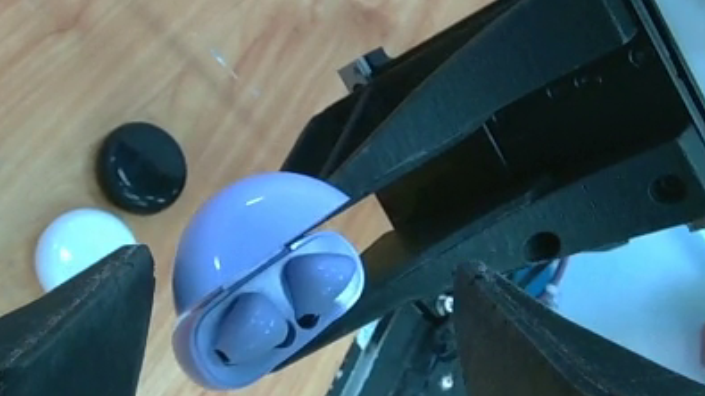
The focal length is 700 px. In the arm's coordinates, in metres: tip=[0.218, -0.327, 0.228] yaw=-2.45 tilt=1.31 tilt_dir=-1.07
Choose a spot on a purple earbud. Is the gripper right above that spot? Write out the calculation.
Purple earbud: pixel (263, 279)
Going straight down, the gripper lands at: (283, 268)
Offset right in the picture ≈ -0.004 m
Offset up in the picture ≈ -0.003 m
Picture right, in the arm's axes = (cos(yaw), sin(yaw)) = (cos(-2.45), sin(-2.45)) = (-0.770, -0.638)
Picture up, in the arm's axes = (-sin(yaw), cos(yaw)) = (0.638, -0.770)
Move = offset right · picture right + offset up · picture up = -0.004 · (-0.770, -0.638) + (-0.003) · (0.638, -0.770) = (0.001, 0.005) m
Target = tip + move = (0.218, -0.327) + (0.001, 0.005) = (0.219, -0.322) m
Length of the move = √(0.001² + 0.005²) = 0.005 m
Lined up (within 0.02 m)? 0.005 < 0.02, so yes
